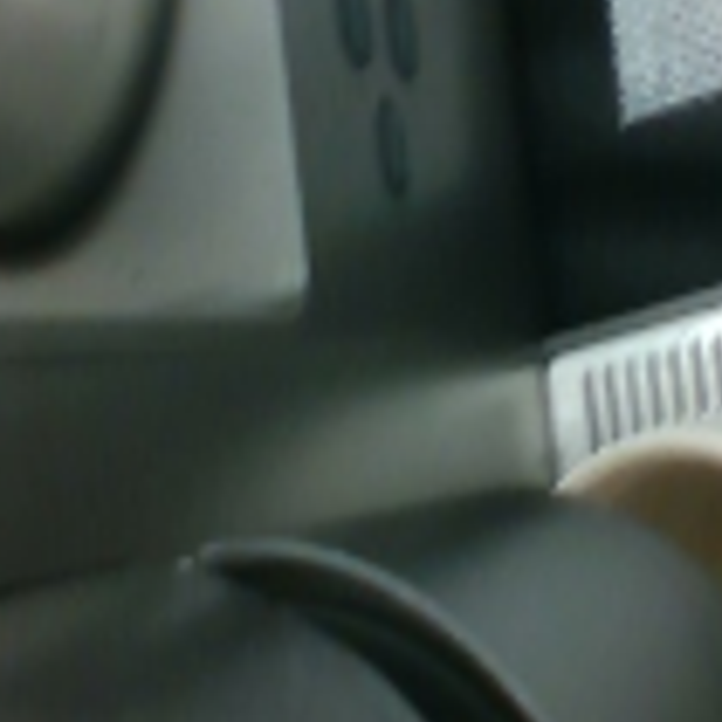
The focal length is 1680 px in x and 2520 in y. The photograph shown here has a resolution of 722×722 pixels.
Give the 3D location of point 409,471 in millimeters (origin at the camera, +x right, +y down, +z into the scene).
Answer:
(10, 15, 355)

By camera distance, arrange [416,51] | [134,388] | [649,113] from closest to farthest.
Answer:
[134,388]
[416,51]
[649,113]

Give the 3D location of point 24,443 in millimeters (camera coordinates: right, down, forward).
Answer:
(-50, 8, 251)

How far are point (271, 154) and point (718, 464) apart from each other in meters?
0.095

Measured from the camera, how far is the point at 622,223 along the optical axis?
0.434m

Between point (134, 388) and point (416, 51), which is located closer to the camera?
point (134, 388)

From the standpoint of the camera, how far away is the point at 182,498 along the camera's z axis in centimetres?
28.3

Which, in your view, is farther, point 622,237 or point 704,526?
point 622,237

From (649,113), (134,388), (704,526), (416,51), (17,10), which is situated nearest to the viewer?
(134,388)

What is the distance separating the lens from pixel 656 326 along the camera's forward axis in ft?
1.360

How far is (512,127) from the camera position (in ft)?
1.426

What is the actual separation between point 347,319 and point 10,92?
73 mm

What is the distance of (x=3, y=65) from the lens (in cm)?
31.5

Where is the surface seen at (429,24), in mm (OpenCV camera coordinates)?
(16, -53, 396)

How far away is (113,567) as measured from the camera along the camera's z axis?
0.267 meters

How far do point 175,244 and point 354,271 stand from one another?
0.037 m

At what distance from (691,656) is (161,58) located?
0.172 metres

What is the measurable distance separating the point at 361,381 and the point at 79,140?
0.217ft

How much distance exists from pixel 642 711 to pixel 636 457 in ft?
0.415

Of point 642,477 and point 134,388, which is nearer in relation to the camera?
point 134,388

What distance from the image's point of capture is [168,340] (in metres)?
0.287

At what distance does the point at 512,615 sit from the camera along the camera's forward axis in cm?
19.8

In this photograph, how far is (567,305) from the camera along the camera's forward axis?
1.432 ft
